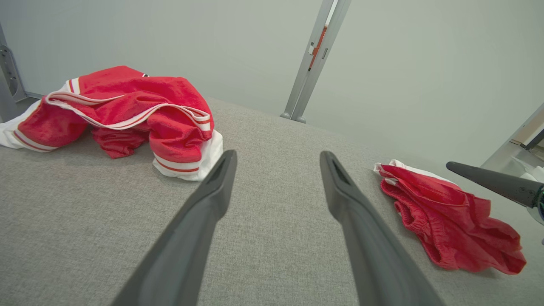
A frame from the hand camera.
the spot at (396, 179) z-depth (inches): 12.2
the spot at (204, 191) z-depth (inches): 3.1
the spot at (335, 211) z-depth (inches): 3.3
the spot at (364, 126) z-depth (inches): 33.0
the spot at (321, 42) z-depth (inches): 26.4
